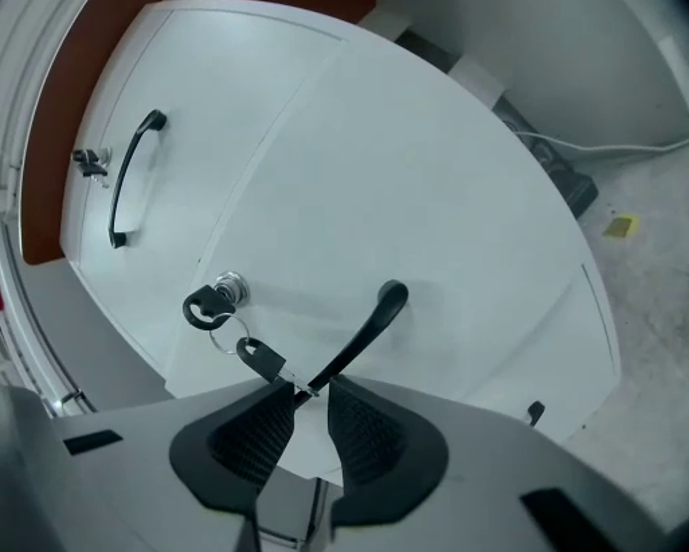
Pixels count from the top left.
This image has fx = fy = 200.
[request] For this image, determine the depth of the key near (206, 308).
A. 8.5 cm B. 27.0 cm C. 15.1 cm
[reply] A
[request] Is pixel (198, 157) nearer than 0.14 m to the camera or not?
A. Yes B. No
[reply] A
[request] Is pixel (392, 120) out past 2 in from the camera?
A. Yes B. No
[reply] A
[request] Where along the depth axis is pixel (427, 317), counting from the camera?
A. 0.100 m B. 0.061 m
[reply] A
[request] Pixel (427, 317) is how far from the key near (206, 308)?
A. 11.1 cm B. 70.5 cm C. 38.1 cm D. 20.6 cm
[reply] A
